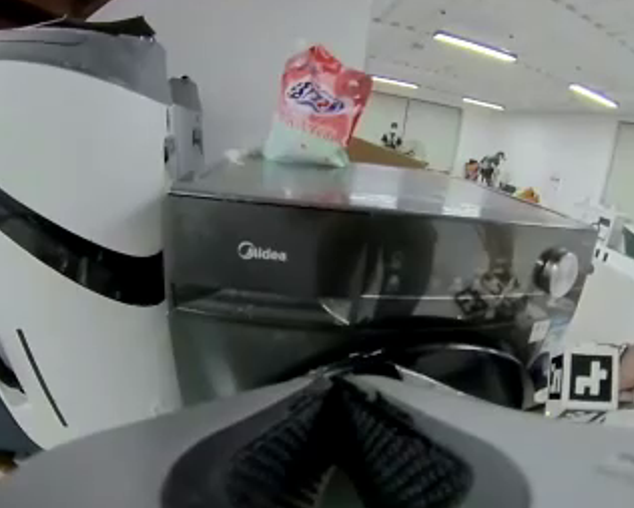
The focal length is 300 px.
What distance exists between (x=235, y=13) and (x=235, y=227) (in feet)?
5.228

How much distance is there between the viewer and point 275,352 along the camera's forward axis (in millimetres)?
332

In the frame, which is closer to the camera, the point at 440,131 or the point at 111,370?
the point at 111,370

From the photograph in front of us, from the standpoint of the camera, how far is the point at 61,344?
0.421m

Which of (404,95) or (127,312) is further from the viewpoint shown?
(404,95)

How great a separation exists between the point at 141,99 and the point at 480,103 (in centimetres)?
713.0

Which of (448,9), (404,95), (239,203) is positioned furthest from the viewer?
(404,95)

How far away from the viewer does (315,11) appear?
1.333m

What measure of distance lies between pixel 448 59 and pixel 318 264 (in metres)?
5.220

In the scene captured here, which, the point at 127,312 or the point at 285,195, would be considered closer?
the point at 285,195

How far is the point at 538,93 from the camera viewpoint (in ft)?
14.305

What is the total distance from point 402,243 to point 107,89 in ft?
1.536

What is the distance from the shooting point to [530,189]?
5441 millimetres

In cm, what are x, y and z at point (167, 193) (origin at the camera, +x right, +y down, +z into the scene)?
(-14.3, -5.6, 26.8)

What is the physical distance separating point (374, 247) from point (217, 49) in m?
1.582

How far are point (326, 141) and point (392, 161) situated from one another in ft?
2.409

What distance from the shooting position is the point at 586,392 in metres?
0.243

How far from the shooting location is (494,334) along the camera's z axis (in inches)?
14.36

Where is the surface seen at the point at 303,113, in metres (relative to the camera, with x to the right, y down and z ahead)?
(-0.027, -0.283, 0.568)

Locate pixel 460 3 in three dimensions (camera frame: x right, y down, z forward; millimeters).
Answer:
(1503, -2605, 2361)

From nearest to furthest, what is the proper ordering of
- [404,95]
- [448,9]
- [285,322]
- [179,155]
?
[285,322], [179,155], [448,9], [404,95]

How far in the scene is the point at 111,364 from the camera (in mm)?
482

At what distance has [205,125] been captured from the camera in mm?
1495
